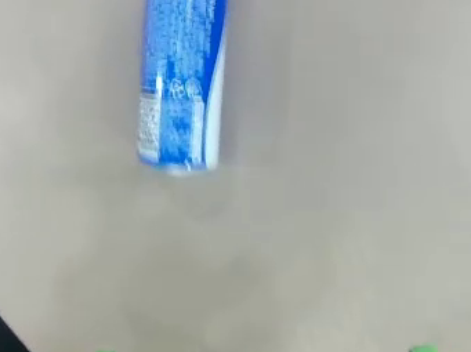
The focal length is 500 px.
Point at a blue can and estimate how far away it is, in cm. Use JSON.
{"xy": [184, 64], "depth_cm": 29.0}
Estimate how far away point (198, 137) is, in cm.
30.4
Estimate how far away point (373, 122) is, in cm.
31.6
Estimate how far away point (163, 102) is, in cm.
29.7
